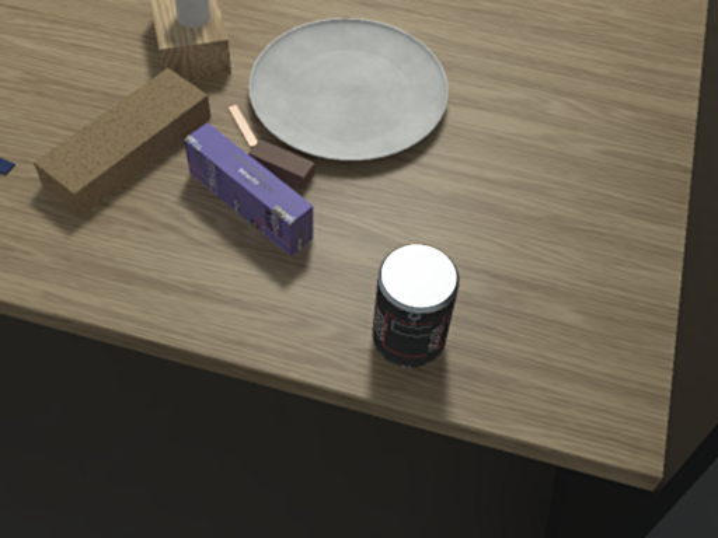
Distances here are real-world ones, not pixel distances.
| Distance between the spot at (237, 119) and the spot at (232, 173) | 5 inches |
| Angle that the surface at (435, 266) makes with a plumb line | 90° |
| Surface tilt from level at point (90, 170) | 1° |
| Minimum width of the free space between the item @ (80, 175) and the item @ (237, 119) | 1 inch |
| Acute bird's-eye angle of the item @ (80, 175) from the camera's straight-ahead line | 37° |
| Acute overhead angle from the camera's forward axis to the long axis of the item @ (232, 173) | 50° |
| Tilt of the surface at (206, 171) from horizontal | 90° |
